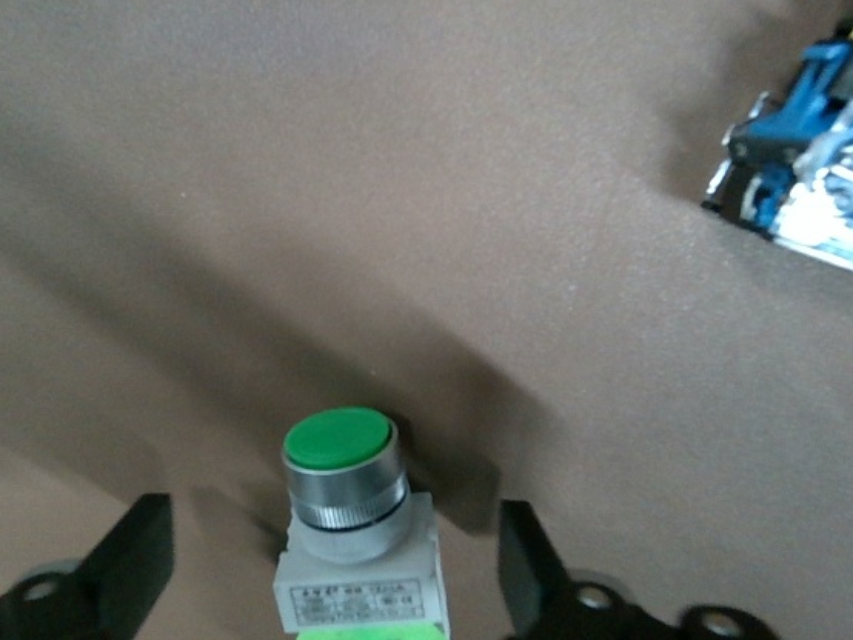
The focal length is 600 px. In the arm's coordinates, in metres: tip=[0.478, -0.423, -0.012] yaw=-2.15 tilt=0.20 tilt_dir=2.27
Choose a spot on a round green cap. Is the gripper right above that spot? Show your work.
Round green cap: at (336, 437)
Where the gripper would land: (336, 538)
Error right in the image ≈ 0.004 m
Error up in the image ≈ 0.041 m
Image right, in the arm's axes = (cos(yaw), sin(yaw)) = (cos(-2.15), sin(-2.15)) = (-0.547, -0.837)
Image up, in the arm's axes = (-sin(yaw), cos(yaw)) = (0.837, -0.547)
Move = error right × image right + error up × image up = 0.004 × (-0.547, -0.837) + 0.041 × (0.837, -0.547) = (0.032, -0.026) m
Goal = tip + move = (0.478, -0.423) + (0.032, -0.026) = (0.510, -0.449) m
Distance to move = √(0.032² + (-0.026)²) = 0.041 m
Lined up (within 0.02 m)? 0.041 ≥ 0.02, so no
